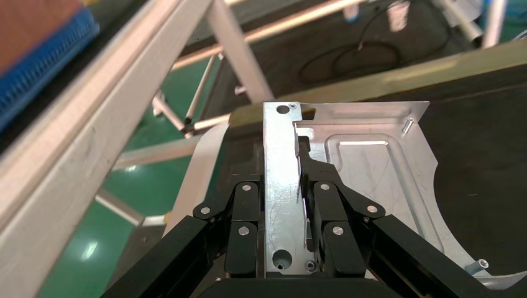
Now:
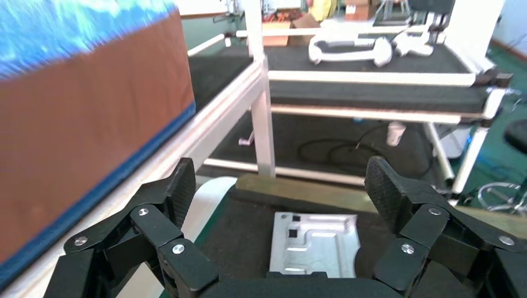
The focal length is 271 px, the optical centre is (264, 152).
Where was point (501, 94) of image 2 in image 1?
out of view
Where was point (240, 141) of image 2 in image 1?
[236, 91]
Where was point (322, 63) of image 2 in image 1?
out of view
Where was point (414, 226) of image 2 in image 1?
on the gripper
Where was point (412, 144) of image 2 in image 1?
[422, 19]
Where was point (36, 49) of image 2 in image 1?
out of view
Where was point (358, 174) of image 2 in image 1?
[371, 72]
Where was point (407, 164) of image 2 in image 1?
[421, 44]
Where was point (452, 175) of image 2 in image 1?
[479, 33]
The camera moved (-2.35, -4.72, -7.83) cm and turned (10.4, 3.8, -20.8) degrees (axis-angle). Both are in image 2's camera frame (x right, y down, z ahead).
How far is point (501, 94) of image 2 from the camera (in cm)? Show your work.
In image 1: out of view, so can't triangulate
Estimated depth: about 69.6 cm
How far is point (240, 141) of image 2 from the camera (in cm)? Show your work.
In image 1: (236, 91)
Lens distortion: small
Without the rotation = (236, 91) rotated by (-10.4, -3.8, 20.8) degrees = (233, 131)
Disparity in y = 131 - 141 = -10 px
Pixels from centre = 131 - 152 = -21 px
Depth = (focal length * move down - pixels from centre * move ahead) / disparity = (271 * (-4.72) - (-21) * (-7.83)) / (-10) = (-1279.12 - 164.43) / (-10) = -1443.55 / (-10) = 144.4 cm
